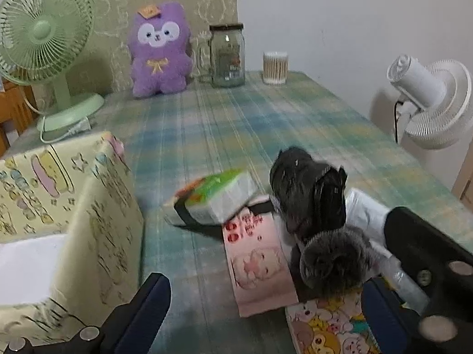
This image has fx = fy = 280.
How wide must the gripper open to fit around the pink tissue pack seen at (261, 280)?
3.9 cm.
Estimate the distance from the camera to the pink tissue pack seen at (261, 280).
18.4 cm.
